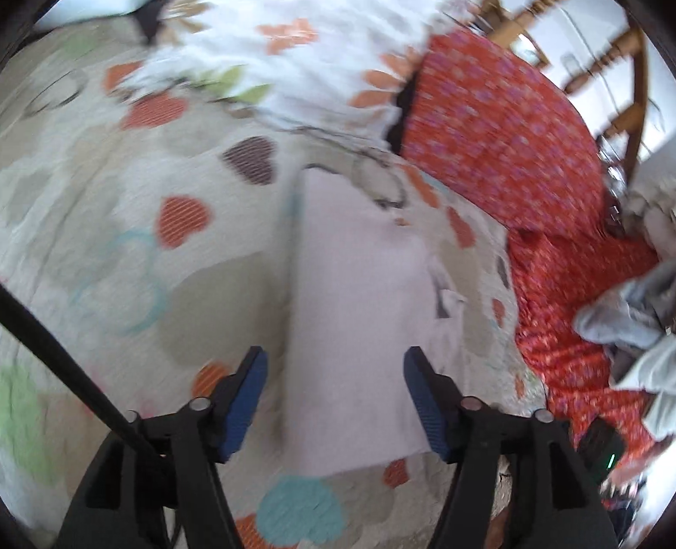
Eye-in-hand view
Question: Compute the depth of point (347, 333) in camera coordinates. Give it in centimeters. Round it.
Answer: 23 cm

Question: What's the camera's distance to point (309, 151)? Give it in centimeters. Round it.
Answer: 34 cm

Question: How far does the camera sit from point (158, 137)? Give it in centimeters. Round it.
Answer: 23 cm

Question: Please identify which of point (232, 209) and point (152, 269) is nearest the camera.
Answer: Point (152, 269)

